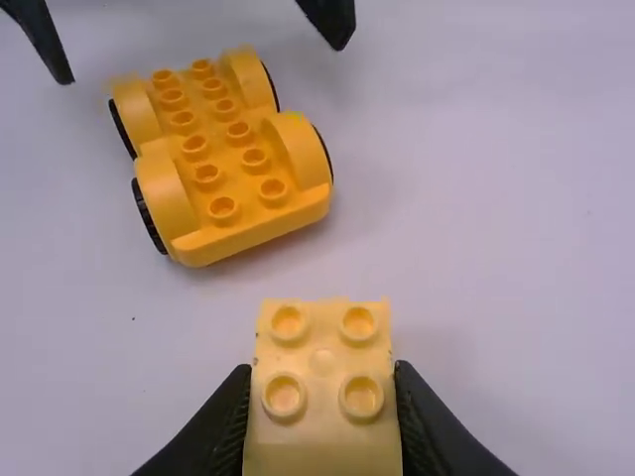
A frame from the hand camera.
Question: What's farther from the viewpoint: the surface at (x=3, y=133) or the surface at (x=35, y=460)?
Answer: surface at (x=3, y=133)

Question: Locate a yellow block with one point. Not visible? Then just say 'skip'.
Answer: (x=323, y=332)

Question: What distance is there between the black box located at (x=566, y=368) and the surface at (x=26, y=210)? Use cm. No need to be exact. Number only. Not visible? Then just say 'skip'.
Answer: skip

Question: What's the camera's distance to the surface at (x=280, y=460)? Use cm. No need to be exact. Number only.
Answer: 8

